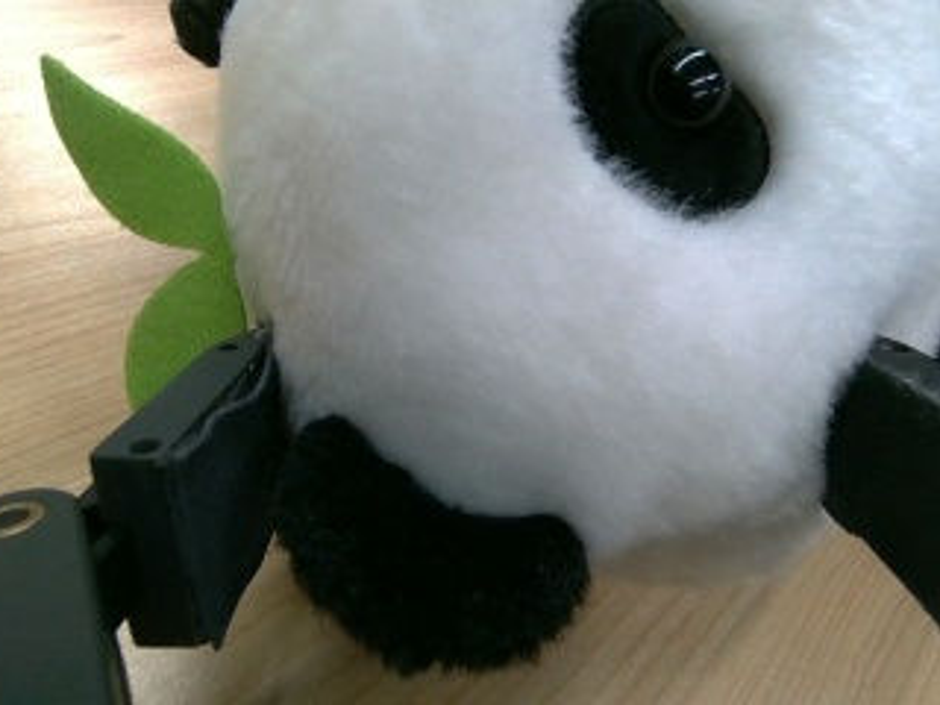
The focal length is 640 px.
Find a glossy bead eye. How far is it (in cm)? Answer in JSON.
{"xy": [688, 83], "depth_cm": 7.7}
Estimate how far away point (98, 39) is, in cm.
19.0
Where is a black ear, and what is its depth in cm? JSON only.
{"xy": [450, 588], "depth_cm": 7.8}
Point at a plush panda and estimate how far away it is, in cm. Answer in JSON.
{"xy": [600, 210], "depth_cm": 7.5}
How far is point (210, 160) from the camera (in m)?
0.172
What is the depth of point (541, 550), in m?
0.080
